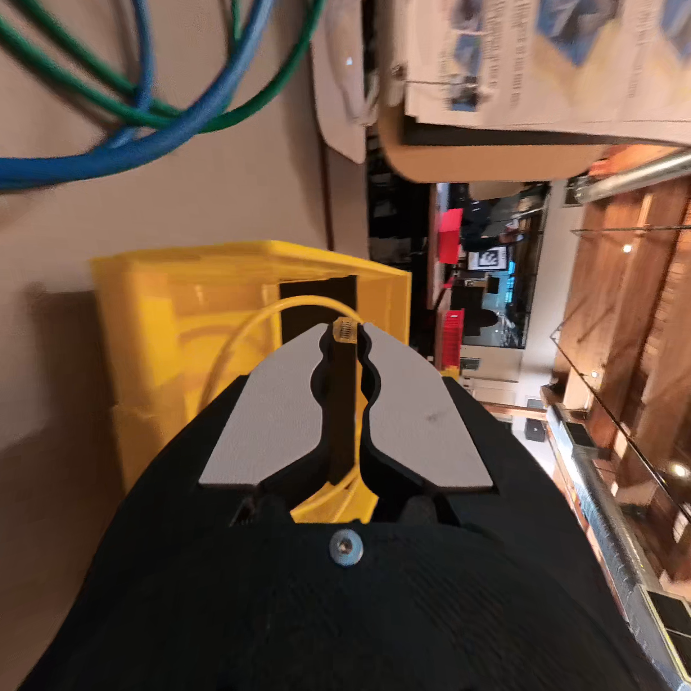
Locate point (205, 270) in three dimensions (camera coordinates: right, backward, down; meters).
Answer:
(-0.063, -0.130, -0.033)

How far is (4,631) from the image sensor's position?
0.117 meters

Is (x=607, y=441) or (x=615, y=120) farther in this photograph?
(x=607, y=441)

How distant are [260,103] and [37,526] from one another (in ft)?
0.748

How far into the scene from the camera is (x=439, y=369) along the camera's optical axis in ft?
5.583

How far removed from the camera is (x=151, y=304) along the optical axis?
0.113 m

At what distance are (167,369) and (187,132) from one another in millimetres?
88

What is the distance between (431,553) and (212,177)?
235 millimetres

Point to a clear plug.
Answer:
(344, 330)

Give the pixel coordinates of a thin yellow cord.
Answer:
(310, 301)

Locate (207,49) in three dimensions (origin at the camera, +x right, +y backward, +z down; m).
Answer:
(-0.089, -0.187, -0.191)

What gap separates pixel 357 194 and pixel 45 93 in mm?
391

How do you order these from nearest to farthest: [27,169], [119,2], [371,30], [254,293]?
[27,169] < [119,2] < [254,293] < [371,30]

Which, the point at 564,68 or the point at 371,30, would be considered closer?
the point at 564,68

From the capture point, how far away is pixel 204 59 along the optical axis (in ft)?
0.608

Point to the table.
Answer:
[231, 194]

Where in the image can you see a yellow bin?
(179, 310)

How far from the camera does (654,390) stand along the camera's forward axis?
3.518 meters

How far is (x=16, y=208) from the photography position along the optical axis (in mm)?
112

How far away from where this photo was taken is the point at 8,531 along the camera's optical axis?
0.116 meters

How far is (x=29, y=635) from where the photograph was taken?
0.408 ft
